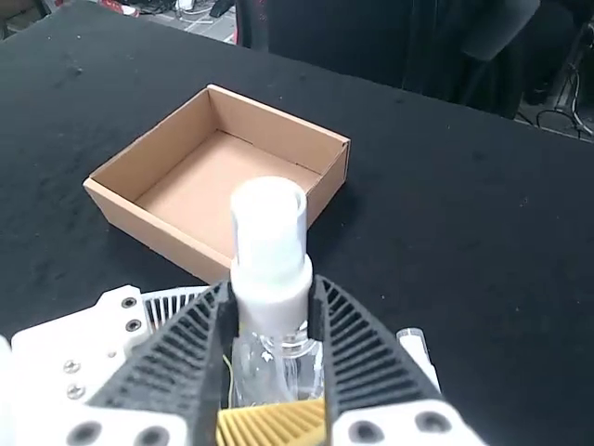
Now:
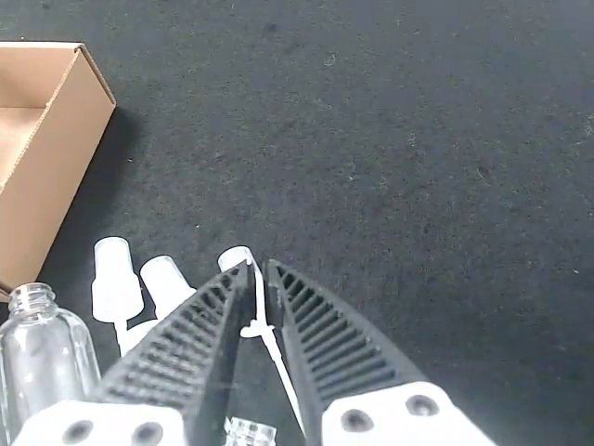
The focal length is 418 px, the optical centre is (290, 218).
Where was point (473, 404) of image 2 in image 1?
out of view
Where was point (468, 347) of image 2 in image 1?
out of view
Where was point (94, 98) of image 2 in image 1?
[337, 172]
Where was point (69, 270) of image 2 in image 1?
hidden
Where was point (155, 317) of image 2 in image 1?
hidden
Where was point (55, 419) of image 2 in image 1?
on the gripper
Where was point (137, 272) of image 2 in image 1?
hidden
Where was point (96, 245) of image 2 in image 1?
hidden
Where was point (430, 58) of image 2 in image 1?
out of view
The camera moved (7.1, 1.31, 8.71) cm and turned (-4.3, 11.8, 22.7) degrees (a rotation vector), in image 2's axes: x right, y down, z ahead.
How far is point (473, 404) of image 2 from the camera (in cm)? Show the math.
In image 1: out of view, so can't triangulate
Depth ≈ 18.0 cm
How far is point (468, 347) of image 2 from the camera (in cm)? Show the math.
In image 1: out of view, so can't triangulate
Depth ≈ 19.2 cm
